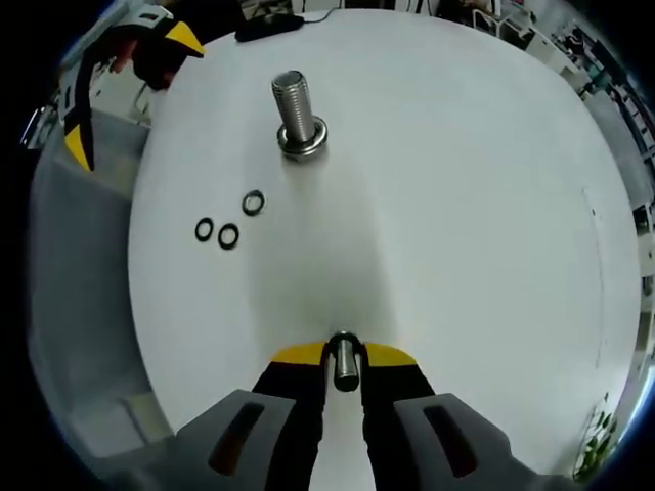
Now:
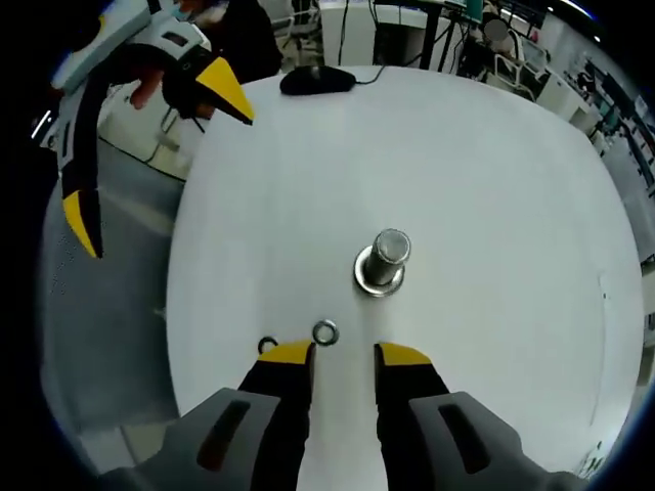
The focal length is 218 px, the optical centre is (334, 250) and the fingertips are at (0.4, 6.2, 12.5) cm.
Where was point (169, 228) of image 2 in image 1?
[131, 183]
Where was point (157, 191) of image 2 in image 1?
[125, 142]
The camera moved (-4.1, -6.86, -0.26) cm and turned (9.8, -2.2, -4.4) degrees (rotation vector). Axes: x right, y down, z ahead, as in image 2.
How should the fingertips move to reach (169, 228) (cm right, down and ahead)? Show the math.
In image 1: (131, 183)
Lens distortion: too large to triangulate
Estimated depth ≈ 19.7 cm
Right of the camera ≈ -19.1 cm
Down from the camera ≈ -2.5 cm
From the fingertips = (right, down, depth) − fingertips = (-19.1, -2.5, 19.7) − (0.4, 6.2, 12.5) = (-19.5, -8.7, 7.2) cm
Would the fingertips close on that exact spot? no
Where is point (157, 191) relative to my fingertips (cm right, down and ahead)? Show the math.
In image 1: (125, 142)
Lens distortion: too large to triangulate
Estimated depth ≈ 18.5 cm
Right of the camera ≈ -20.9 cm
Down from the camera ≈ -6.9 cm
From the fingertips = (right, down, depth) − fingertips = (-20.9, -6.9, 18.5) − (0.4, 6.2, 12.5) = (-21.3, -13.1, 6.0) cm
Would the fingertips close on that exact spot? no
